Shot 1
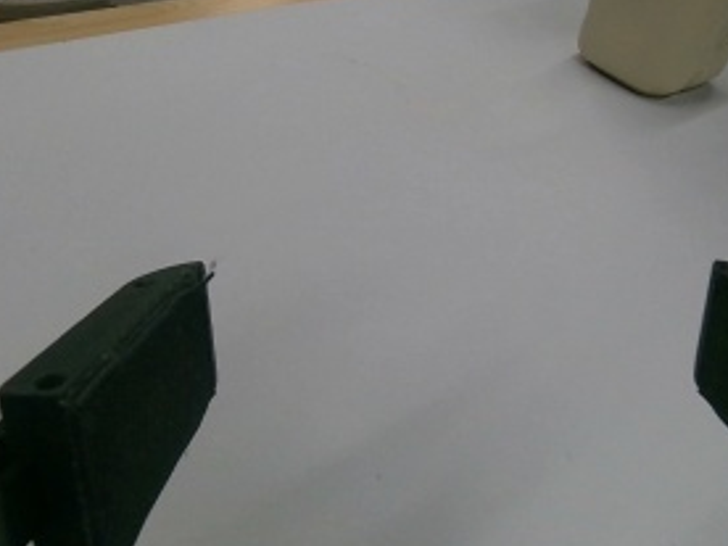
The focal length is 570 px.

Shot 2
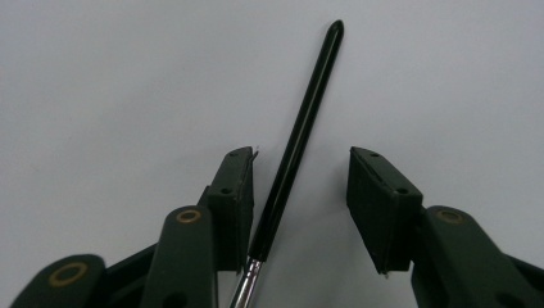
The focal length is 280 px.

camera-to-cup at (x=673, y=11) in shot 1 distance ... 313 mm
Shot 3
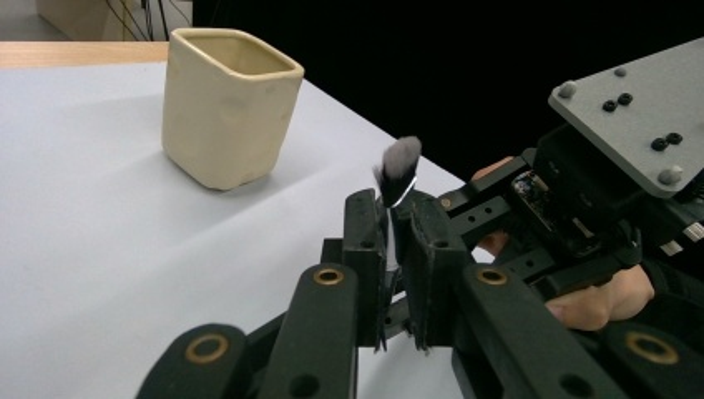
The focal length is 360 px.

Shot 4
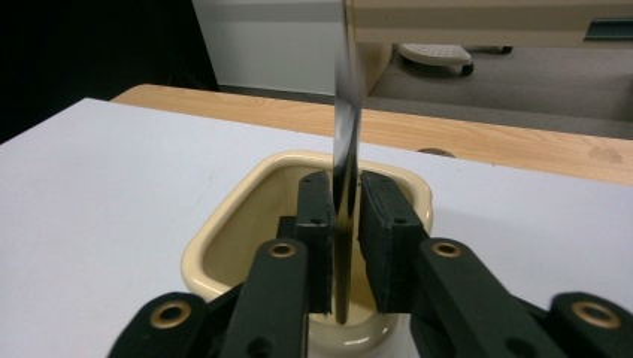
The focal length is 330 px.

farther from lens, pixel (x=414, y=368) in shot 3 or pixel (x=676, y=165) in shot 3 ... pixel (x=414, y=368) in shot 3
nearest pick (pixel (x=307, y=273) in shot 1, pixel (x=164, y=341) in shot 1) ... pixel (x=164, y=341) in shot 1
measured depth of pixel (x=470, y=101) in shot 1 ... 339 mm
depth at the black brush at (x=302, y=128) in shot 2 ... 112 mm
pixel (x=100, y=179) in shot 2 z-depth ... 112 mm
